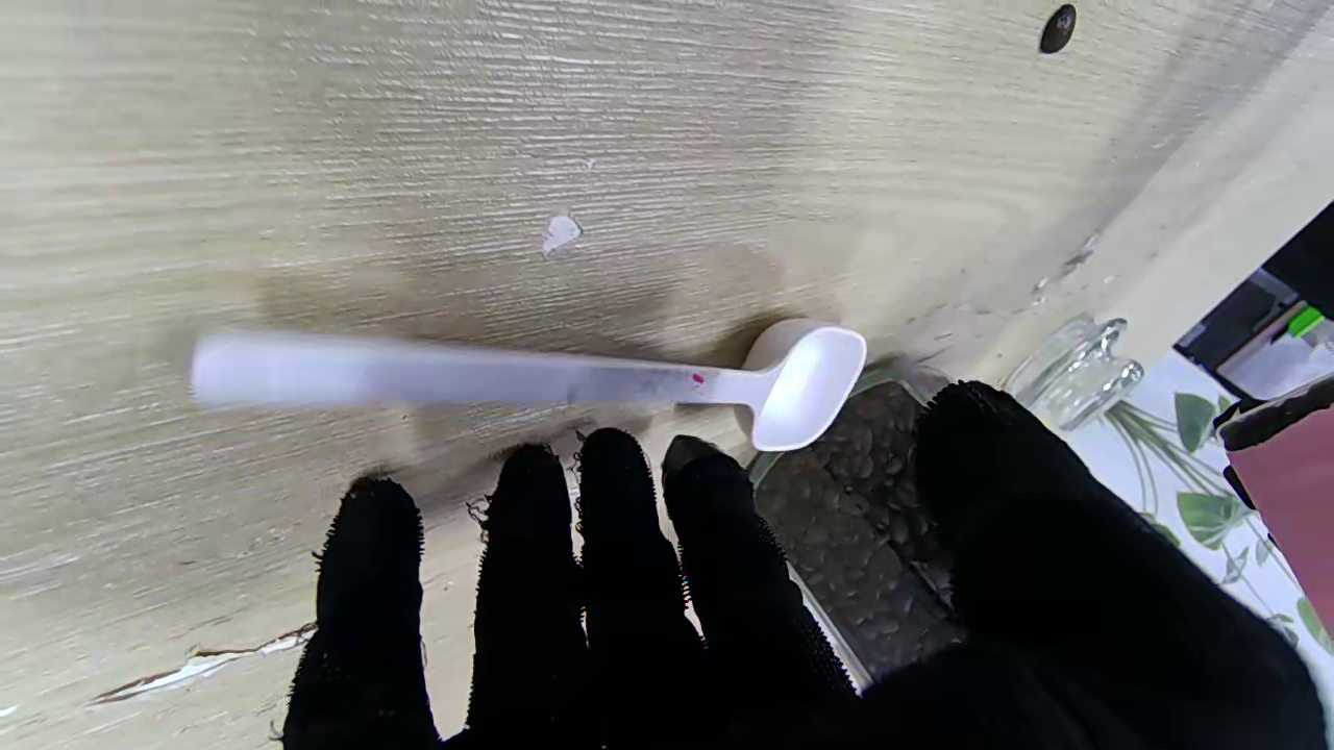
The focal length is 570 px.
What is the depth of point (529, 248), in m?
0.114
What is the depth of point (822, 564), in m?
0.229
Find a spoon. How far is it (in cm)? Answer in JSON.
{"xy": [521, 376], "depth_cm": 13.7}
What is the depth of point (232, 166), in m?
0.078
